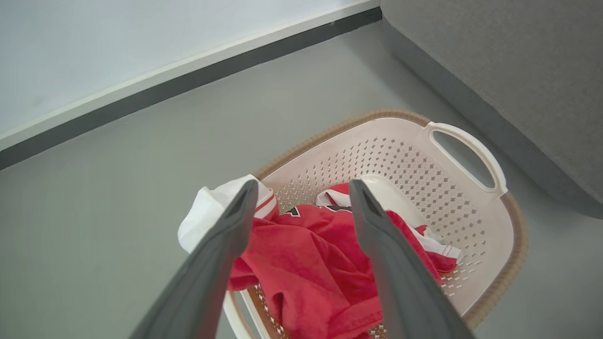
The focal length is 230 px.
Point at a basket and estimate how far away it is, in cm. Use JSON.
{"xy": [382, 144], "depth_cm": 35.1}
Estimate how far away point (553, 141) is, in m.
0.29
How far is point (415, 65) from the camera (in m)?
0.45
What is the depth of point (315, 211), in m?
0.31
